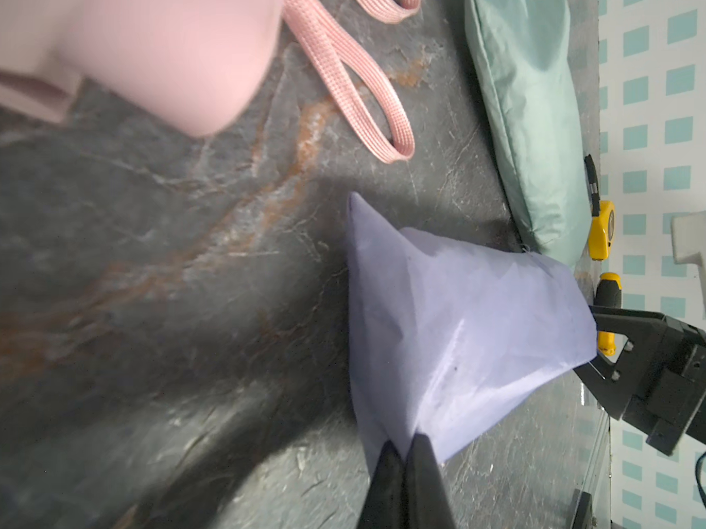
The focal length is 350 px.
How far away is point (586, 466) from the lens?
42.8 cm

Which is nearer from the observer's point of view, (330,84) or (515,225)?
(330,84)

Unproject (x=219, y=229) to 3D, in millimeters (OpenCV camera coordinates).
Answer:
(-31, -8, 88)

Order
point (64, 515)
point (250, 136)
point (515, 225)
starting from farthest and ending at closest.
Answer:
point (515, 225) → point (250, 136) → point (64, 515)

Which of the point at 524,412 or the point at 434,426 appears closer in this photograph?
the point at 434,426

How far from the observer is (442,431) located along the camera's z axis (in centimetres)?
9.9

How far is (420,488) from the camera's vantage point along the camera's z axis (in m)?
0.072

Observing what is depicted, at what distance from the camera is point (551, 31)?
15.3cm

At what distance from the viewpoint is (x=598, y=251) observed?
0.378 metres

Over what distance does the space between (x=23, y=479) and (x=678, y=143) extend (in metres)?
0.641

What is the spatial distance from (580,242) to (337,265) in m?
0.191

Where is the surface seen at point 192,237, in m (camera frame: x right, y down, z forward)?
(-0.035, -0.006, 0.084)

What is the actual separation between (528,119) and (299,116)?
115mm

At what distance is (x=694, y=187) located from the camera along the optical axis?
16.31 inches

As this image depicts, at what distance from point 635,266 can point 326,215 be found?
58.4cm

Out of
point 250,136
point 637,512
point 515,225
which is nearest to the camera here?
point 250,136

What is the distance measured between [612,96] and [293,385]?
0.597m

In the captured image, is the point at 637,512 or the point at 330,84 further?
the point at 637,512

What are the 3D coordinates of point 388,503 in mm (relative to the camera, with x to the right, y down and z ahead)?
(7, 45, 69)

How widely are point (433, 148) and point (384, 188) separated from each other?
1.57 inches

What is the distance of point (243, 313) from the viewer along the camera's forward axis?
3.66 inches

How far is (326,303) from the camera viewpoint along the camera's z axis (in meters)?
0.111

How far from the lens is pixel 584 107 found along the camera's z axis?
37.4cm
